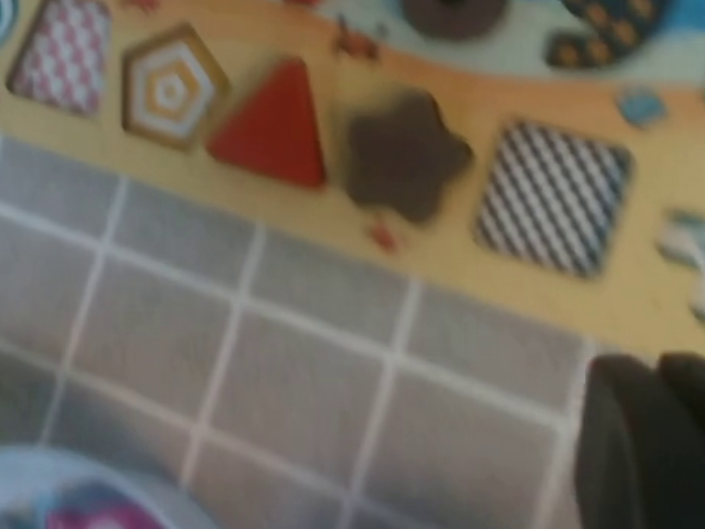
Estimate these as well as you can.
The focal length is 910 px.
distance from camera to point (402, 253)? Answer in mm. Around 257 millimetres.
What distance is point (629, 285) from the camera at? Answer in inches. It's roughly 9.5 inches from the lens.
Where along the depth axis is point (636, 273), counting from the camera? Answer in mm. Roughly 241 millimetres.
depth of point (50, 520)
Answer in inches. The camera is 10.4 inches from point (50, 520).
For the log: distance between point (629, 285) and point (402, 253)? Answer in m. It's about 0.060 metres.
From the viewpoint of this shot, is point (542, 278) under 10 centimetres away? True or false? False.
